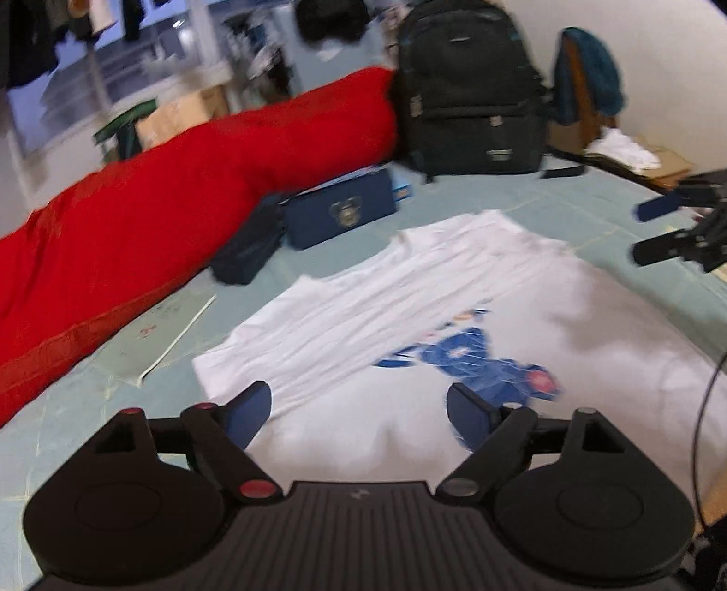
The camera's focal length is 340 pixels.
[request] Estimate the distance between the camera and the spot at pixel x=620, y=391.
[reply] 23.2 cm.
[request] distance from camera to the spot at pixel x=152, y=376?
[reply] 37.5 cm.
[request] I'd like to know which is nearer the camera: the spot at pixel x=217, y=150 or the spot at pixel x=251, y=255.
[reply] The spot at pixel x=251, y=255.
